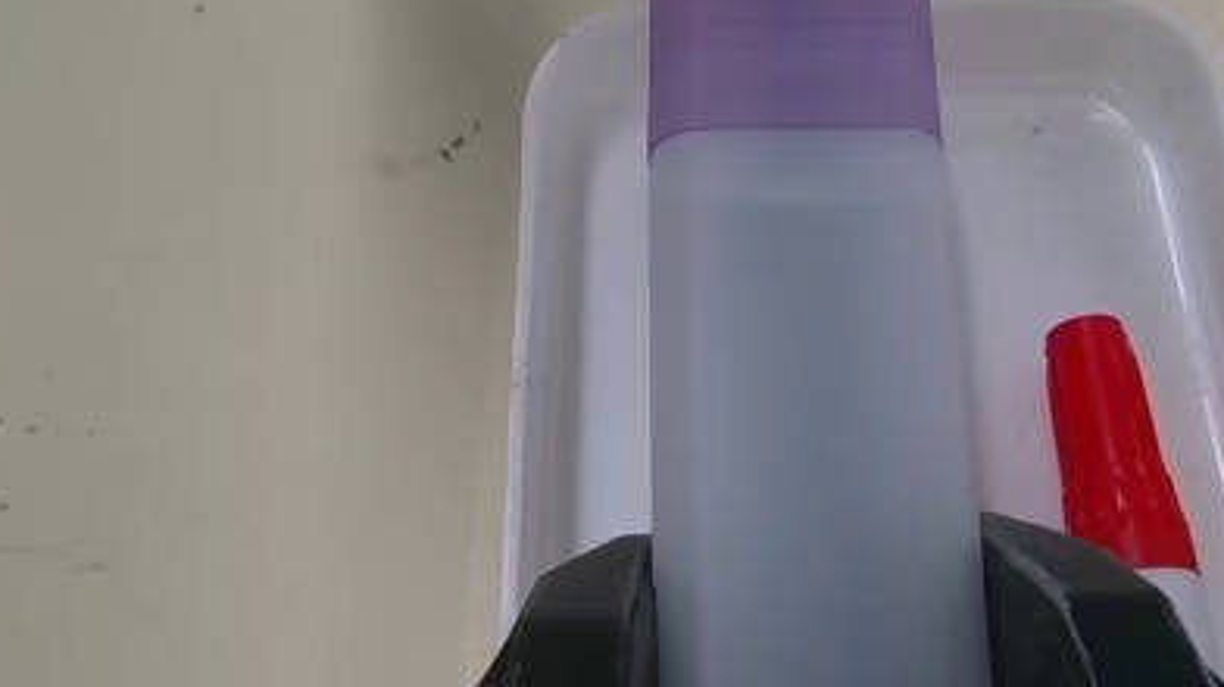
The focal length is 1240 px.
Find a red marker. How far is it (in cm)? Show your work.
Location: (1122, 501)
Opposite edges: (1067, 511), (1168, 479)
Size in the image = sqrt((1168 - 1067)^2 + (511 - 479)^2) = 106 px
Physical size: about 1.4 cm
Depth = focal length * physical size / size in the image = 1240 * 1.4 / 106 = 16.4 cm
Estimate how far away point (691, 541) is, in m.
0.088
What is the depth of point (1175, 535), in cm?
15.9
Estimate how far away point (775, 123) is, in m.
0.096
